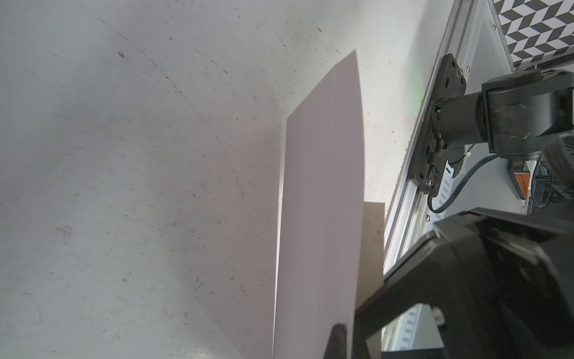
Comparing how far the spot at pixel (106, 28) and the spot at pixel (182, 317) are from the camera, the nearer is the spot at pixel (106, 28).
The spot at pixel (125, 109) is at a depth of 15.3 cm.
The camera is separated from the spot at pixel (448, 158) by 33.9 cm.
